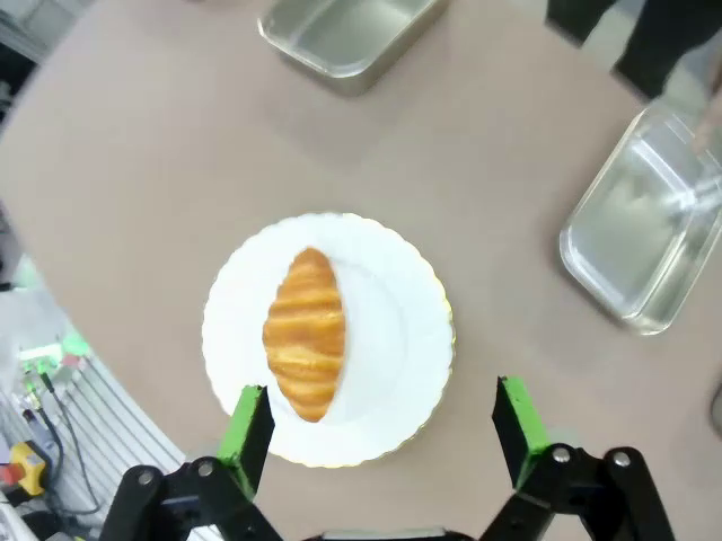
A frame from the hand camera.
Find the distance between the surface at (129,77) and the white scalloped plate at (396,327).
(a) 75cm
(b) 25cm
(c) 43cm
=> c
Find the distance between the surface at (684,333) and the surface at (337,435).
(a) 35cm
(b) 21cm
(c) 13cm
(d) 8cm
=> a
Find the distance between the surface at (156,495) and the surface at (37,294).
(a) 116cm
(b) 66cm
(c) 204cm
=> b
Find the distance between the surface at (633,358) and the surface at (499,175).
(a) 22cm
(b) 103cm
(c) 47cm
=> a
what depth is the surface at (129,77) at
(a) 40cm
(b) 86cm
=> a
